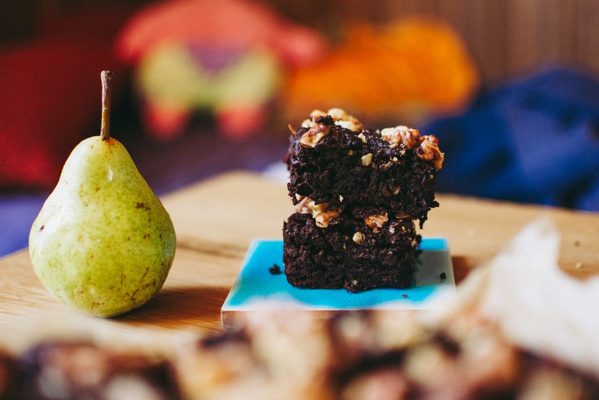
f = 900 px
object width the green pear located at (103, 229):
2.6 inches
the stacked brownie square located at (357, 202) breadth:
2.6 inches
the top brownie located at (363, 165) end-to-end length:
2.7 inches
